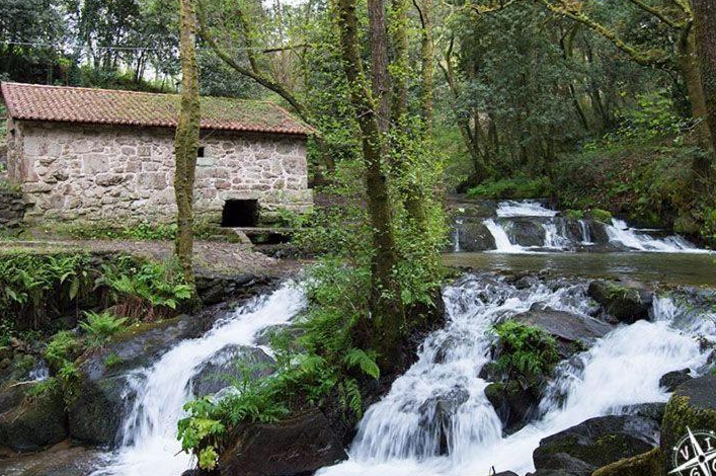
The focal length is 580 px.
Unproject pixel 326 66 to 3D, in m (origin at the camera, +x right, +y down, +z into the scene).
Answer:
(-0.42, -2.28, 7.77)

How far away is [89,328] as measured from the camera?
8.02m

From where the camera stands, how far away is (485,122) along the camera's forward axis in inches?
1089

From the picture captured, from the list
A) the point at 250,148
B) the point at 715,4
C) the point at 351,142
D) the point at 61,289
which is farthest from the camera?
the point at 250,148

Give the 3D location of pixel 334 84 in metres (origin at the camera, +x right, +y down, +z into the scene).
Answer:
(-0.27, -1.78, 6.79)

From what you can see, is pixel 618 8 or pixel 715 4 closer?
pixel 715 4

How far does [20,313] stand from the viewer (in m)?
8.97

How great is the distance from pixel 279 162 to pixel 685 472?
1335 centimetres

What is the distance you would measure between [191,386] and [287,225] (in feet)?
27.5

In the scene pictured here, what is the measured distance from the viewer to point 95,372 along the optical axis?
24.1ft

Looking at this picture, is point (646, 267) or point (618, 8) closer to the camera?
point (646, 267)

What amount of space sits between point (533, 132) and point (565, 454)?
17.2 meters

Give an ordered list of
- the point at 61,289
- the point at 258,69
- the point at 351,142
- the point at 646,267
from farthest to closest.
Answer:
1. the point at 258,69
2. the point at 646,267
3. the point at 61,289
4. the point at 351,142

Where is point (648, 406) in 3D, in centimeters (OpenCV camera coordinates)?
(267, 155, 542)

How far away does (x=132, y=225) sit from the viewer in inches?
553

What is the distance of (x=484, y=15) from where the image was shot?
1944cm

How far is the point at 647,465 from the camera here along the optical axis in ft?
11.5

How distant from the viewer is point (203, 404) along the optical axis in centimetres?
591

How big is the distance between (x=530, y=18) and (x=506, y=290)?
43.9 feet

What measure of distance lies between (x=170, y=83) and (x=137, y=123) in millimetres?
22280

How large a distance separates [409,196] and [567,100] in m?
14.8

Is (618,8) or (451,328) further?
(618,8)

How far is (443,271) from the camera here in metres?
8.41
